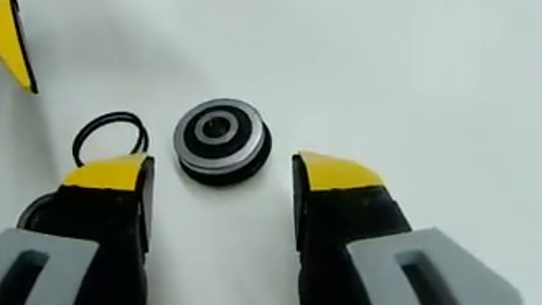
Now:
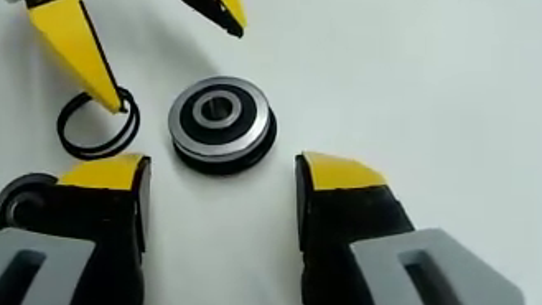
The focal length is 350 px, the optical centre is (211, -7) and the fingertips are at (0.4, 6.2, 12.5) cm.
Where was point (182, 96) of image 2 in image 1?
[185, 117]
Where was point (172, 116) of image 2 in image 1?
[176, 135]
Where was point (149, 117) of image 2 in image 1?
[155, 137]
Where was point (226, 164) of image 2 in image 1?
[225, 175]
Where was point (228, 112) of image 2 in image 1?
[226, 130]
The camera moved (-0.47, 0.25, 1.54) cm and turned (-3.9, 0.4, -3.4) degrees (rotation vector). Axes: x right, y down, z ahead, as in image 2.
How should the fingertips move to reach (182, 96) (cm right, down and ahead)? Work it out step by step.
Same point in image 1: (185, 117)
Lens distortion: small
Without the rotation = (185, 117) rotated by (3.9, -0.4, 3.4) degrees = (177, 89)
Disparity in y = 89 − 96 = -7 px, too small to triangulate
Depth ≈ 14.7 cm
Right of the camera ≈ -1.3 cm
Down from the camera ≈ 4.5 cm
From the fingertips = (right, down, depth) − fingertips = (-1.3, 4.5, 14.7) − (0.4, 6.2, 12.5) = (-1.7, -1.7, 2.2) cm
Between the fingers? no
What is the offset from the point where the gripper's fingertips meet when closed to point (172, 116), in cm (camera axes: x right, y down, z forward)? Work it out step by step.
Same point in image 1: (176, 135)
Lens distortion: too large to triangulate
Depth ≈ 14.0 cm
Right of the camera ≈ -1.6 cm
Down from the camera ≈ 5.2 cm
From the fingertips = (right, down, depth) − fingertips = (-1.6, 5.2, 14.0) − (0.4, 6.2, 12.5) = (-2.0, -1.0, 1.5) cm
Between the fingers? maybe
